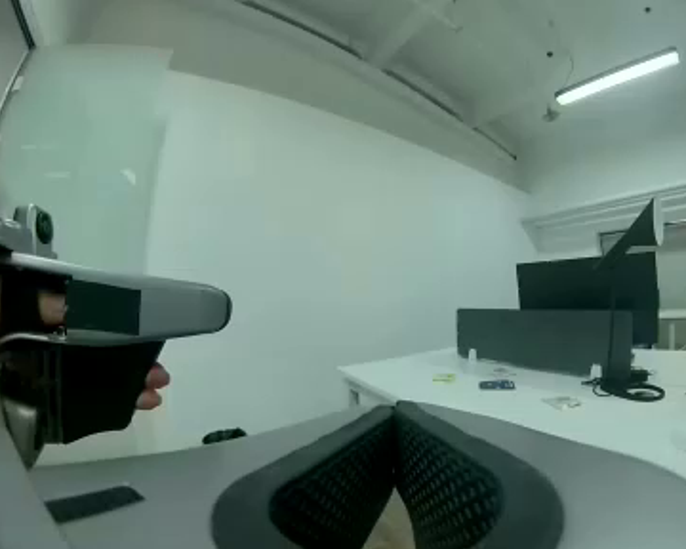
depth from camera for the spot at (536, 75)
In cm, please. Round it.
232
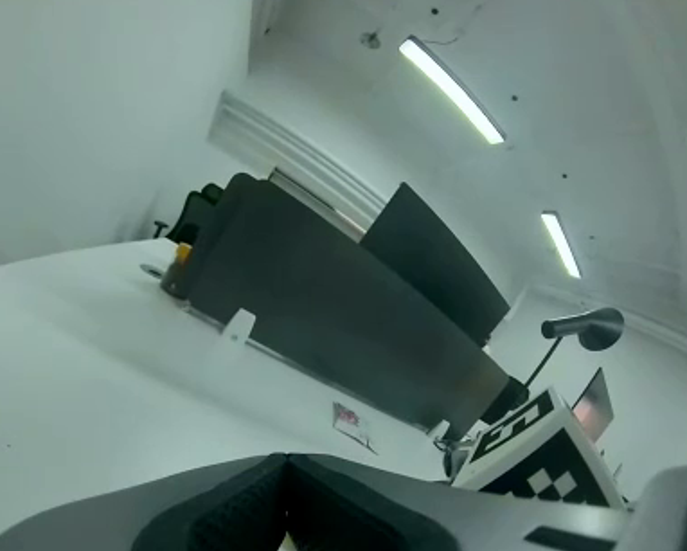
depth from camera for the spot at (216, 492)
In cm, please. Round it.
6
